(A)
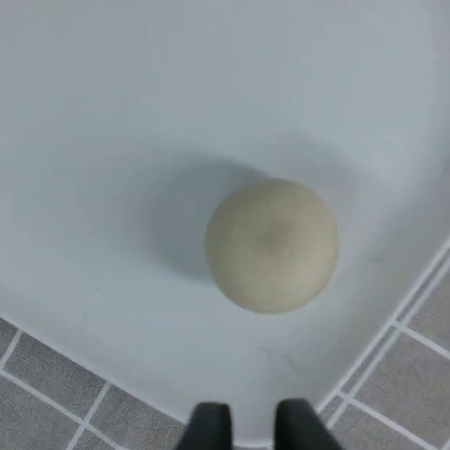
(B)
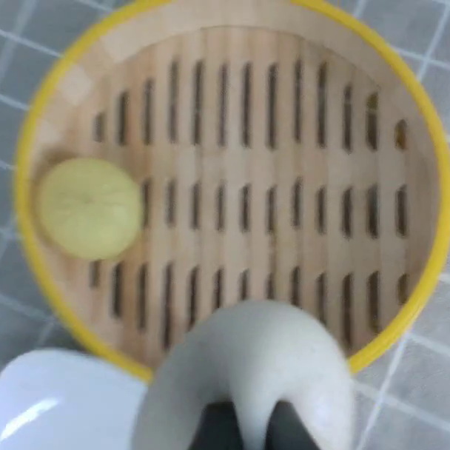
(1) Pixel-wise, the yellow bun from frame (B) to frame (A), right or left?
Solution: Right
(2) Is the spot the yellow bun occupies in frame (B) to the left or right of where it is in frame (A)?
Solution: Left
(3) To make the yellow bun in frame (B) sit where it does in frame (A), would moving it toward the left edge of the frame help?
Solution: No
